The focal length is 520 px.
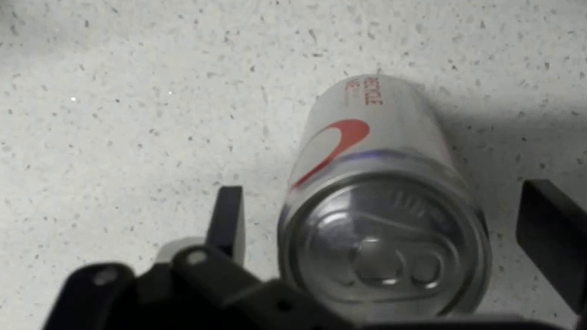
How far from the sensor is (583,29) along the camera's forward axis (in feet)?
0.68

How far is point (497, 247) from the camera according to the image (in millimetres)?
247

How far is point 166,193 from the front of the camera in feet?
0.83

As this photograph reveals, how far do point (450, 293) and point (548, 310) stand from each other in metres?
0.14

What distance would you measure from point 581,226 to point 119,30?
18.9 cm

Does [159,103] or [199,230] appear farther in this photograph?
[199,230]

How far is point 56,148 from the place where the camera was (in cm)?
24.9

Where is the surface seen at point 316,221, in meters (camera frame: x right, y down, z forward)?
(0.006, 0.015, 0.140)

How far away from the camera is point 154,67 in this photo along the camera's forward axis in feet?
0.75

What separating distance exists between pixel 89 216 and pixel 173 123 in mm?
69

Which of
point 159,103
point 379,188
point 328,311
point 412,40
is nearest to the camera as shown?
point 328,311

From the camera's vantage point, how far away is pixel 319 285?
0.480 feet

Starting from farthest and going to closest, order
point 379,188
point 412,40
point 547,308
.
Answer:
1. point 547,308
2. point 412,40
3. point 379,188

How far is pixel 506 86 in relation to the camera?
218 millimetres

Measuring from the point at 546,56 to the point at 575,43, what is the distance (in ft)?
0.04

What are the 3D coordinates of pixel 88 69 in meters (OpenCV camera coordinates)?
(-0.093, -0.043, 0.232)

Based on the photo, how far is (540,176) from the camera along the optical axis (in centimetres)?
23.2

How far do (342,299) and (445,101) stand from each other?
112mm

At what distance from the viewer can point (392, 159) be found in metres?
0.14

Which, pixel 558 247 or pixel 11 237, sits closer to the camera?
pixel 558 247

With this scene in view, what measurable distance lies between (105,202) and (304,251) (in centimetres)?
14.9

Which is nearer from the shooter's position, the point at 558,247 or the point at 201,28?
the point at 558,247

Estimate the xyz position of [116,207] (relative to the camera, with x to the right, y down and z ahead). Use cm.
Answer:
(-8.8, 2.1, 25.8)
